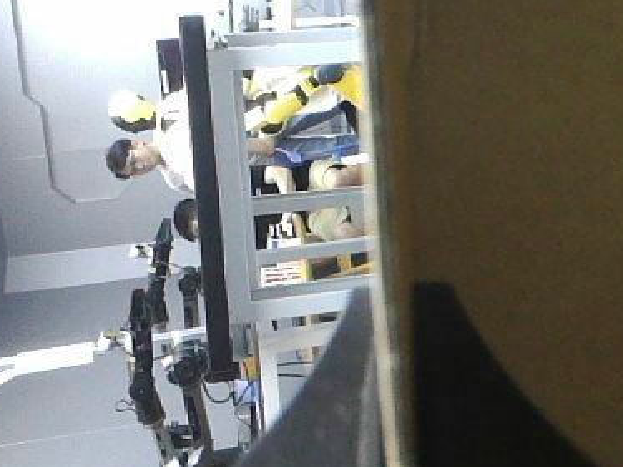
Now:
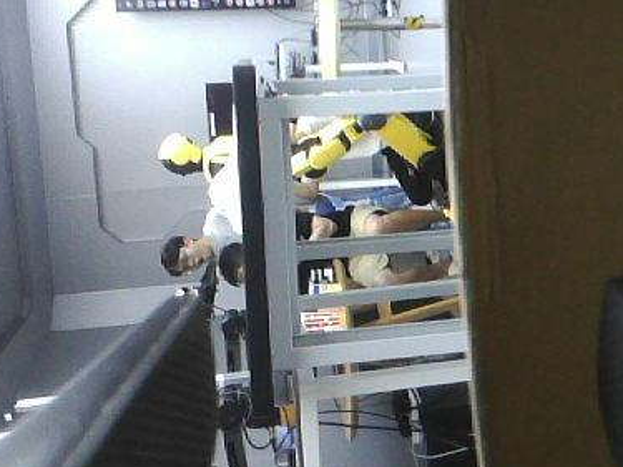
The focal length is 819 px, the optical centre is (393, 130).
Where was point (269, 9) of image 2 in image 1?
out of view
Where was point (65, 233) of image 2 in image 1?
[15, 196]
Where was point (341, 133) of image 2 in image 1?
[297, 88]
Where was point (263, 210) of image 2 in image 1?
[216, 164]
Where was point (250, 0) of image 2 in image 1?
out of view
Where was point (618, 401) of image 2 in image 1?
on the gripper
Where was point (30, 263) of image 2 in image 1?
out of view
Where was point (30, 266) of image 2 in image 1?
out of view
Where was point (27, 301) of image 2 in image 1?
out of view
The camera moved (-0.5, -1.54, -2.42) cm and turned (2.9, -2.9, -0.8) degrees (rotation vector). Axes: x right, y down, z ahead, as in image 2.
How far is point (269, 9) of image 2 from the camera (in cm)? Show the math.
In image 1: out of view, so can't triangulate
Depth by eye: about 505.1 cm
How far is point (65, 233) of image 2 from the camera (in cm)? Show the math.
In image 1: (15, 196)
Lens distortion: small
Without the rotation = (15, 196) rotated by (-2.9, 2.9, 0.8) degrees = (61, 231)
Disparity in x = 61 - 65 = -4 px, too small to triangulate
Depth by eye: about 515.2 cm
